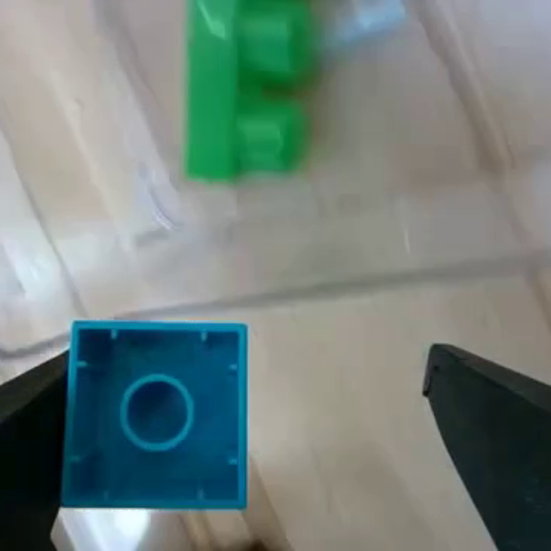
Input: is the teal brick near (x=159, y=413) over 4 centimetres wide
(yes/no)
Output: No
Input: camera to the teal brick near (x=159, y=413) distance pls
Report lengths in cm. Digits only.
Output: 8.4
